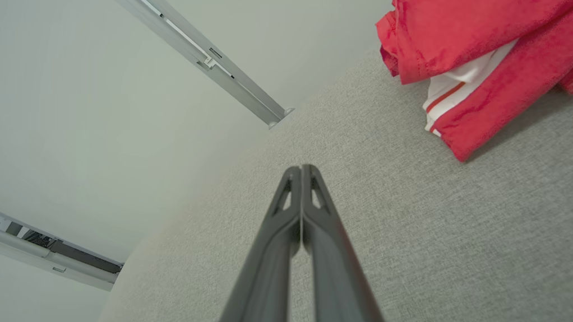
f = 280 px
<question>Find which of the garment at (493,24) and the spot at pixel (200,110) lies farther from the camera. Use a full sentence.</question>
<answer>Between the spot at pixel (200,110) and the garment at (493,24), the one that lies farther from the camera is the spot at pixel (200,110).</answer>
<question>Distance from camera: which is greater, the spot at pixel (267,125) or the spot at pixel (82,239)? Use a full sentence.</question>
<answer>Of the spot at pixel (267,125) and the spot at pixel (82,239), the more distant from the viewpoint is the spot at pixel (82,239).</answer>
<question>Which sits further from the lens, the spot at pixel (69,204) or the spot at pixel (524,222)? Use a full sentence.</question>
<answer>From the camera's viewpoint, the farther of the spot at pixel (524,222) and the spot at pixel (69,204) is the spot at pixel (69,204).</answer>
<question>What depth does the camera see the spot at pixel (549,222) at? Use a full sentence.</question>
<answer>Along the camera's viewing axis, the spot at pixel (549,222) is 13.7 cm out.</answer>
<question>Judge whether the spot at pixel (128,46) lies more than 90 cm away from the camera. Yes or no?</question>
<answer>no</answer>
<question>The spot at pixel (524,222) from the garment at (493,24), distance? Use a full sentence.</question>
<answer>The segment joining the spot at pixel (524,222) and the garment at (493,24) has a length of 11.5 cm.</answer>
